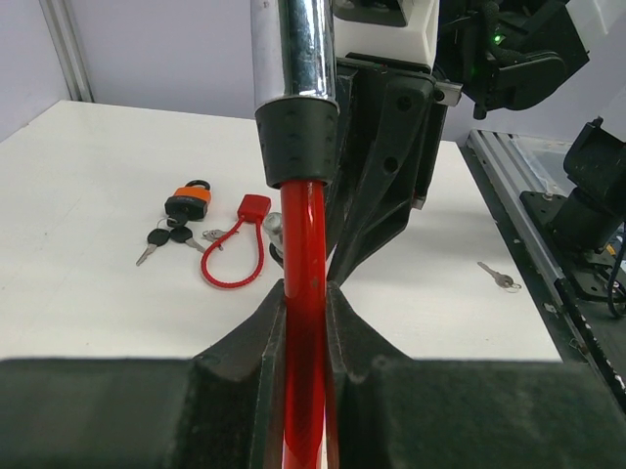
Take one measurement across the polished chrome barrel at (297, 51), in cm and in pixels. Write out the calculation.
Real size ≈ 2.1 cm
Endpoints: (253, 54), (333, 50)
Size in pixels = √((333 - 253)² + (54 - 50)²) = 80 px
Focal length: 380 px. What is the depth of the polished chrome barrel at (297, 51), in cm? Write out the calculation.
Distance = focal length · real size / size in pixels = 380 · 2.1 / 80 = 10.0 cm
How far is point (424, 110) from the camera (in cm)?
19.3
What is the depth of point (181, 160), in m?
0.54
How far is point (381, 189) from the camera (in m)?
0.21
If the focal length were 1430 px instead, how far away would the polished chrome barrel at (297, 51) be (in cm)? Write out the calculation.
Distance = focal length · real size / size in pixels = 1430 · 2.1 / 80 = 37.5 cm
